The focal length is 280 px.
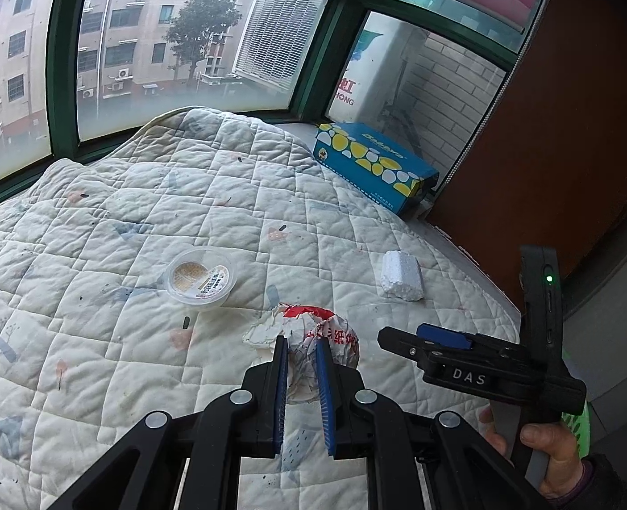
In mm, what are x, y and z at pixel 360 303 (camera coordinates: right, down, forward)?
(55, 55, 313)

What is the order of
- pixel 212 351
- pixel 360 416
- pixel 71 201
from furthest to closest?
pixel 71 201 > pixel 212 351 > pixel 360 416

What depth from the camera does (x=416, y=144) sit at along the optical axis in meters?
1.08

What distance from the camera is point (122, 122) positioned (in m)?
0.39

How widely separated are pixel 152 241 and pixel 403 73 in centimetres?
102.0

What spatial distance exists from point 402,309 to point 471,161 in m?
0.31

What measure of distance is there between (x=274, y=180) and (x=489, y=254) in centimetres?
42.5

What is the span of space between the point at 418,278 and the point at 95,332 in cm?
37.1

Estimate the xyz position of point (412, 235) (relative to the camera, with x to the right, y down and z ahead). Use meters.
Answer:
(0.170, -0.035, 0.454)

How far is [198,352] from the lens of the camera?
214 millimetres

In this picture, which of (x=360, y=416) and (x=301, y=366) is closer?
(x=360, y=416)

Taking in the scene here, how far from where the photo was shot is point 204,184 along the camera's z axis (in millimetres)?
375

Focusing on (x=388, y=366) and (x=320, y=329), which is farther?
(x=388, y=366)

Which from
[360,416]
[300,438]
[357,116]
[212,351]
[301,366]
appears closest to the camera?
[360,416]

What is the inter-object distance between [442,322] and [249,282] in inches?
10.10

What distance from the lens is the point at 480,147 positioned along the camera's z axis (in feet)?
1.31

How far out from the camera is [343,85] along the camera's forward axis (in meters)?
0.87

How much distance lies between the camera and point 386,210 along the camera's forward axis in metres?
0.47

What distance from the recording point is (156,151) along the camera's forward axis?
0.39 metres

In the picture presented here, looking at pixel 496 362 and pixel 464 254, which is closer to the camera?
pixel 496 362

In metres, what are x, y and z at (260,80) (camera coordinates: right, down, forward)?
(-0.125, -0.440, 0.577)

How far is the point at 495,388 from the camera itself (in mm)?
123

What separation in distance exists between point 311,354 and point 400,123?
1165mm
